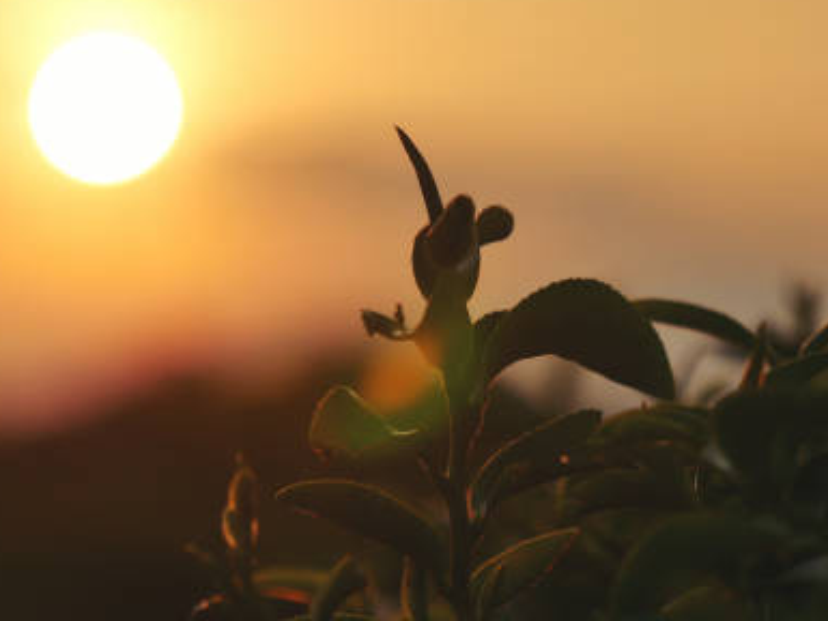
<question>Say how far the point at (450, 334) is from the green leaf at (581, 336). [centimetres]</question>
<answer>approx. 3.2 centimetres</answer>
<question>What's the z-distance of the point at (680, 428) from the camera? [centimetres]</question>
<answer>approx. 56.3 centimetres</answer>
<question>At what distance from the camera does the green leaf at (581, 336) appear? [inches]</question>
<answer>approx. 21.5 inches</answer>
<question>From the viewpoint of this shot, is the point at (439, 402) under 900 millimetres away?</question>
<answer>yes</answer>
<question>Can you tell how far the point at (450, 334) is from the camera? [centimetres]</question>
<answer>approx. 54.2 centimetres</answer>
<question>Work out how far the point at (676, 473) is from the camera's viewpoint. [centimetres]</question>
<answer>approx. 59.0 centimetres</answer>
